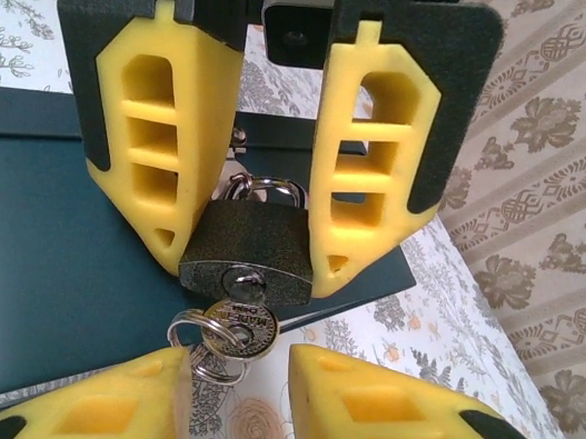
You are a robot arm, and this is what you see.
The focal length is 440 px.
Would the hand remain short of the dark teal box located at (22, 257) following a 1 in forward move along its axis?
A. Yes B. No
B
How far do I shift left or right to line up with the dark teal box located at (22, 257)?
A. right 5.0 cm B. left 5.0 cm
B
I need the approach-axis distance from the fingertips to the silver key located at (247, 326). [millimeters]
6 mm
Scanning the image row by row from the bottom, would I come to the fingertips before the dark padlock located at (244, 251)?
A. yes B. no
A
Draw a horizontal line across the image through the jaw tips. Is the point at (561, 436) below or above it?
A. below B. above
A
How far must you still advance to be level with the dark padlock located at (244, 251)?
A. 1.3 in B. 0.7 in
B
